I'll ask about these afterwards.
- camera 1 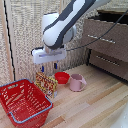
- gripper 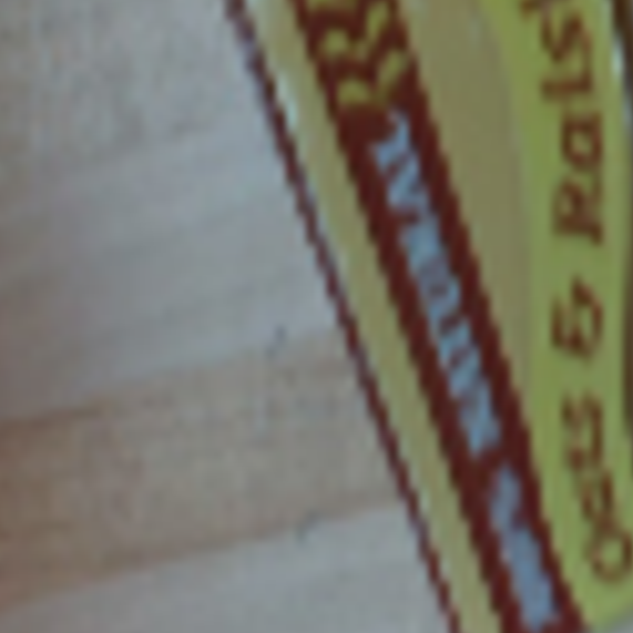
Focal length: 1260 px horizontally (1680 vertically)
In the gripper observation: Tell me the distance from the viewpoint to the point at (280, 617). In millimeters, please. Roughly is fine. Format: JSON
{"value_mm": 288}
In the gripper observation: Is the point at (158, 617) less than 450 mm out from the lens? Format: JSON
{"value": true}
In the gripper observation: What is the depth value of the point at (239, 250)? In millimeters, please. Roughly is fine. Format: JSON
{"value_mm": 257}
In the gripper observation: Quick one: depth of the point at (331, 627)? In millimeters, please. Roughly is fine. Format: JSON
{"value_mm": 288}
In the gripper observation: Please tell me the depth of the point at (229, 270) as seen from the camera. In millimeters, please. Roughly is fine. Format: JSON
{"value_mm": 259}
